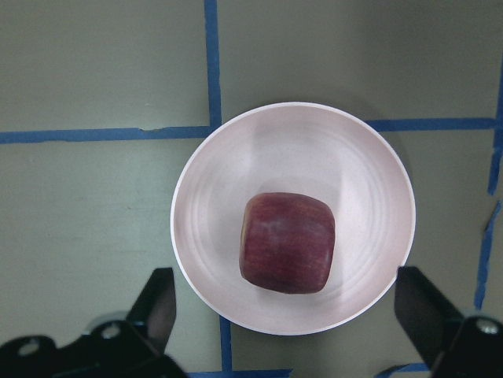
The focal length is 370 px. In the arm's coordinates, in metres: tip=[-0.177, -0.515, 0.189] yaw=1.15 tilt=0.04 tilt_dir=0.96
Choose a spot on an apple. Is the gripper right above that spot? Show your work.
Apple: pixel (288, 227)
Going straight down, the gripper lands at: (272, 215)
Offset right in the image: about 0.010 m
Offset up in the image: about -0.008 m
Image right, in the arm's axes = (cos(yaw), sin(yaw)) = (cos(1.15), sin(1.15)) = (0.408, 0.913)
Image up, in the arm's axes = (-sin(yaw), cos(yaw)) = (-0.913, 0.408)
Move = offset right * image right + offset up * image up = 0.010 * (0.408, 0.913) + (-0.008) * (-0.913, 0.408) = (0.011, 0.006) m
New position = tip + move = (-0.177, -0.515) + (0.011, 0.006) = (-0.166, -0.509) m
Distance to move = sqrt(0.011^2 + 0.006^2) = 0.013 m
Lined up (within 0.02 m)? 0.013 < 0.02, so yes
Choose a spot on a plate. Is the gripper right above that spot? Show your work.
Plate: pixel (308, 149)
Going straight down, the gripper lands at: (272, 215)
Offset right in the image: about 0.032 m
Offset up in the image: about 0.038 m
Image right, in the arm's axes = (cos(yaw), sin(yaw)) = (cos(1.15), sin(1.15)) = (0.408, 0.913)
Image up, in the arm's axes = (-sin(yaw), cos(yaw)) = (-0.913, 0.408)
Move = offset right * image right + offset up * image up = 0.032 * (0.408, 0.913) + 0.038 * (-0.913, 0.408) = (-0.022, 0.045) m
New position = tip + move = (-0.177, -0.515) + (-0.022, 0.045) = (-0.199, -0.470) m
Distance to move = sqrt((-0.022)^2 + 0.045^2) = 0.050 m
Lined up (within 0.02 m)? 0.050 >= 0.02, so no
